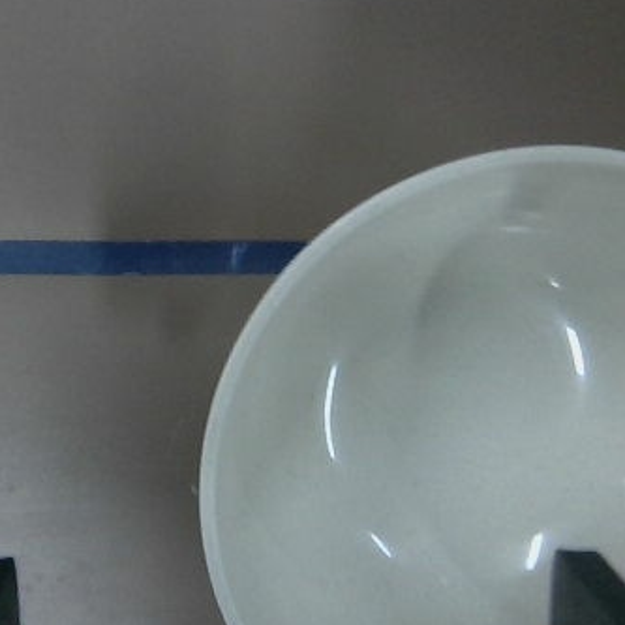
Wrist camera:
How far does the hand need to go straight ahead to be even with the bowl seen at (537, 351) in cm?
9.4

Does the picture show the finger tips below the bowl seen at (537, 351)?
yes

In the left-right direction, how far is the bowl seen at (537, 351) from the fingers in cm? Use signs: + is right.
8.1

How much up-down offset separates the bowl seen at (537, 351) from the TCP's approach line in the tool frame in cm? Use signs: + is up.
2.1

